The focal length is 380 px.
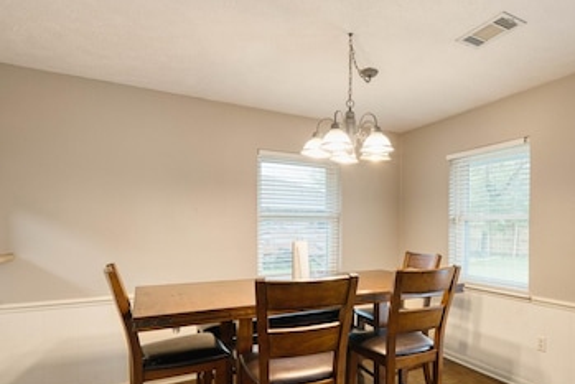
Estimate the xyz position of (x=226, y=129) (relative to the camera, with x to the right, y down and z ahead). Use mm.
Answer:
(-460, -521, 3627)

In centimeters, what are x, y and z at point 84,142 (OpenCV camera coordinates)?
(-141, -33, 328)

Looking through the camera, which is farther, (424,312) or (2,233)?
(2,233)

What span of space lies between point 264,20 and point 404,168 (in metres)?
2.51

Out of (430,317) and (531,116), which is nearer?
(430,317)

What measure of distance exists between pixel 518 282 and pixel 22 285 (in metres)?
3.67

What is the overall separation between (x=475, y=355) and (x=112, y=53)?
11.7 ft

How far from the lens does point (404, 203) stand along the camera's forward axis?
4.14 m

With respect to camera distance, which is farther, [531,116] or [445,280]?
[531,116]

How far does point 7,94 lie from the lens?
316 centimetres

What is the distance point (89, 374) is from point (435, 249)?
3066 mm

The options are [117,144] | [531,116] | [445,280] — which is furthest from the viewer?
[117,144]

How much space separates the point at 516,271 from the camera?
9.15ft

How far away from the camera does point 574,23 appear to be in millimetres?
1863

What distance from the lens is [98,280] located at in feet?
10.5

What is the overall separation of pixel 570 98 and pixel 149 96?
3.20 m

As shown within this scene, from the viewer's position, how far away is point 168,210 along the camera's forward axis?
3408 millimetres

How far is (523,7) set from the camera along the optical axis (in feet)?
5.89

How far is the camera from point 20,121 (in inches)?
124

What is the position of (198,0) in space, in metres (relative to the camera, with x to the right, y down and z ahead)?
(-0.38, -0.92, 2.12)

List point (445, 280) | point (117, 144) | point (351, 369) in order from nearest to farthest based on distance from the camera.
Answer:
point (445, 280) < point (351, 369) < point (117, 144)

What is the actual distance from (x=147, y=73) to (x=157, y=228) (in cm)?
116

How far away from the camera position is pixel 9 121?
3.14 m
